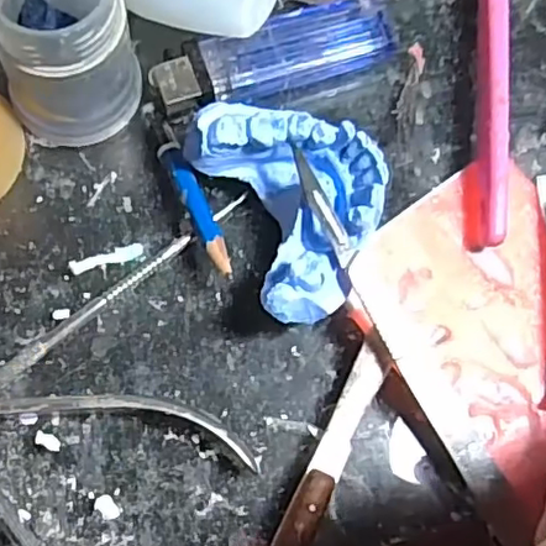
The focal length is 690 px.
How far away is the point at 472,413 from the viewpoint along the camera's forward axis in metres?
0.217

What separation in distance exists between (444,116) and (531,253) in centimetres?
5.6

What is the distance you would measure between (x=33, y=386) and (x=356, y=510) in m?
0.106

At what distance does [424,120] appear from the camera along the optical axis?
0.252 m

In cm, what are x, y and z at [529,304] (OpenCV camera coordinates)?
(7.9, 1.1, 23.0)

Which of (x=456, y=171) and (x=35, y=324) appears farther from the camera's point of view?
(x=456, y=171)

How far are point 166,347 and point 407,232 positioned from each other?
0.087 metres

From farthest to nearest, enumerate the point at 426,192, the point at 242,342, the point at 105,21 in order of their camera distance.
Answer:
the point at 426,192
the point at 242,342
the point at 105,21

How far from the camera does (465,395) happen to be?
0.219m

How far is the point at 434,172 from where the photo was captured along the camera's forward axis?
0.245 metres

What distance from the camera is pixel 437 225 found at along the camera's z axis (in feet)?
0.776

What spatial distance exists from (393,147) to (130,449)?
0.133 m

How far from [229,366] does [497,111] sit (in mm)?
118

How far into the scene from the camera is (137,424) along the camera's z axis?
8.14 inches

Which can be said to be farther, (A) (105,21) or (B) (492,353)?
(B) (492,353)

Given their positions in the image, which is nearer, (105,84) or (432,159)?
(105,84)

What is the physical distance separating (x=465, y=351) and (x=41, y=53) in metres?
0.154

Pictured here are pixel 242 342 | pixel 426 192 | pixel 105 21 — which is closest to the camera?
pixel 105 21

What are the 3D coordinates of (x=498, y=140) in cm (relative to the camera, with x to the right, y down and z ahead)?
(7.0, -4.0, 23.6)

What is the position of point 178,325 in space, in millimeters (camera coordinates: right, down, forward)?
(-31, 17, 219)

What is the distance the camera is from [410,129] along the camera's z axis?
9.83 inches

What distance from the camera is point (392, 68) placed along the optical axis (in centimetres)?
25.7

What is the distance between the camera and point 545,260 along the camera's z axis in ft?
0.769
